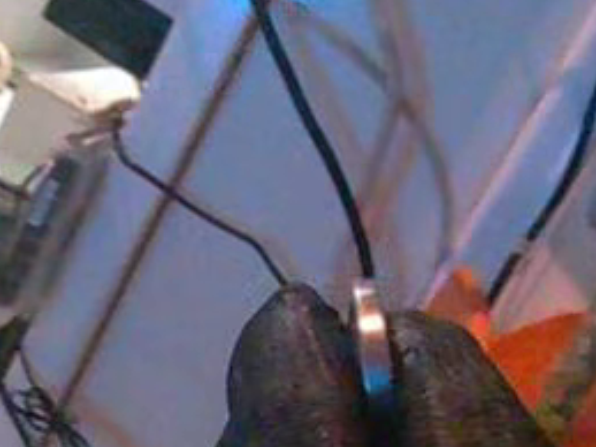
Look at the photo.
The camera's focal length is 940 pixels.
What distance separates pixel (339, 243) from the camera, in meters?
0.518 meters

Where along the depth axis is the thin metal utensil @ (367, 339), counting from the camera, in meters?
0.086 meters

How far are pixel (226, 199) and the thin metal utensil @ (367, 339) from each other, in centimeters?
43.5 centimeters

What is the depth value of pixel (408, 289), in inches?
21.2 inches

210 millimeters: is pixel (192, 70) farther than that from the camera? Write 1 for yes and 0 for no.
1

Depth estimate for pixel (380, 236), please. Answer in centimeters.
53.3 centimeters

